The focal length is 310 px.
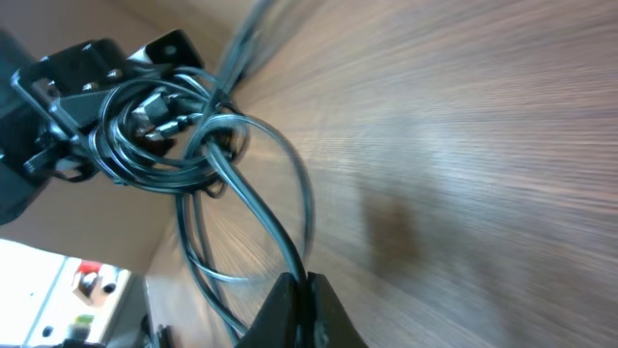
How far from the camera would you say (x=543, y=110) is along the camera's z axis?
18.8cm

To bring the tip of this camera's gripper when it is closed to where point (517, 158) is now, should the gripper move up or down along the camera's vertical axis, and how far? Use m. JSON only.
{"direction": "up", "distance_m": 0.044}

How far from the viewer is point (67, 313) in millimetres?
2001

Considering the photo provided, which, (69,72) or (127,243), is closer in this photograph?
(69,72)

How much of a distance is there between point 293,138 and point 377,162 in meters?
0.18

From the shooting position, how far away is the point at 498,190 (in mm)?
192

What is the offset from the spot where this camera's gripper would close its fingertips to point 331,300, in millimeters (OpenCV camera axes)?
(6, -5, -21)

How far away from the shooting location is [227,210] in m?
0.55

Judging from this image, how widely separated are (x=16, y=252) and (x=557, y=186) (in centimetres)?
270.0

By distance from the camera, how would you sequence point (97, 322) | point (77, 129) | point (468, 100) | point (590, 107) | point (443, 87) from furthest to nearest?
point (97, 322) > point (443, 87) > point (468, 100) > point (77, 129) > point (590, 107)

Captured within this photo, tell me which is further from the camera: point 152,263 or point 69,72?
point 152,263

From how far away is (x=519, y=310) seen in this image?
161mm

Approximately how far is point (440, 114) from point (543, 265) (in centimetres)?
13.2

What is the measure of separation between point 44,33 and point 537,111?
1020 mm

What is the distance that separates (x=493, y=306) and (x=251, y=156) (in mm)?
442

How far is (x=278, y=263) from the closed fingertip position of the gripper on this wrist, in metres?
0.28

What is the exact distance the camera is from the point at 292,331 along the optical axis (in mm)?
66

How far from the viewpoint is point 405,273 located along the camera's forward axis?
0.733 ft

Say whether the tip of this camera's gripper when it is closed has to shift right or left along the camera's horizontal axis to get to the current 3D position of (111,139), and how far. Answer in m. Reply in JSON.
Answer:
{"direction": "left", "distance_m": 0.110}

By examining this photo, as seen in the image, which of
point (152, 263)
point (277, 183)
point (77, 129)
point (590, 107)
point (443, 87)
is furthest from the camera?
point (152, 263)

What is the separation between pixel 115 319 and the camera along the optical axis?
1916 mm

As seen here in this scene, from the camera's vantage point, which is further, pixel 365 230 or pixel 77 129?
pixel 365 230

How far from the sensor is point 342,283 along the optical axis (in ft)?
0.88

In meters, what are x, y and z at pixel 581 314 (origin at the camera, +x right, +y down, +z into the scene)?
(0.126, 0.065, 0.142)

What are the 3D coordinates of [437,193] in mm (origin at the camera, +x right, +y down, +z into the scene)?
(95, 15, 225)

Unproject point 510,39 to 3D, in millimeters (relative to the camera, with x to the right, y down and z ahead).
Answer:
(148, -97, 225)

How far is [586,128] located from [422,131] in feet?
0.35
